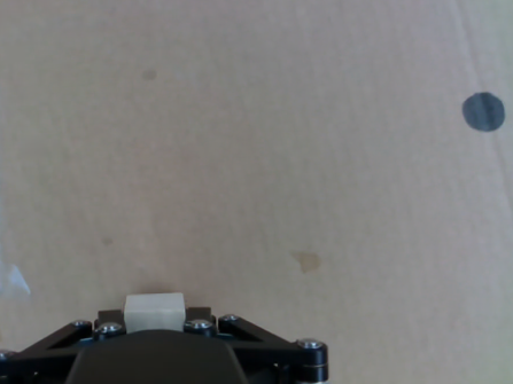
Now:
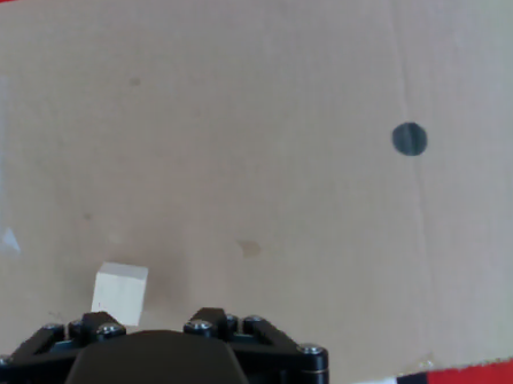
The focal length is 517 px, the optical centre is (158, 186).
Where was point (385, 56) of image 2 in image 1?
out of view
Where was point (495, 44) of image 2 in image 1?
out of view
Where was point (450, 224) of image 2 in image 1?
out of view
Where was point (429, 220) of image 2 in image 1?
out of view
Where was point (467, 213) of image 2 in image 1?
out of view
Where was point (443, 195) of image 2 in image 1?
out of view
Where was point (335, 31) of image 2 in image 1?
out of view
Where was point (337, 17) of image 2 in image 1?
out of view
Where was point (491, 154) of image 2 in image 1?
out of view
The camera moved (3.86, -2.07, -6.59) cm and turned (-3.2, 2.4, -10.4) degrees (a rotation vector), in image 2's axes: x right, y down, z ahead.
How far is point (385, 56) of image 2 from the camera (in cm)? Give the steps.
In image 1: out of view, so can't triangulate
Estimated depth ≈ 30.1 cm
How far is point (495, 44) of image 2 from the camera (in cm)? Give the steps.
In image 1: out of view, so can't triangulate
Estimated depth ≈ 30.0 cm
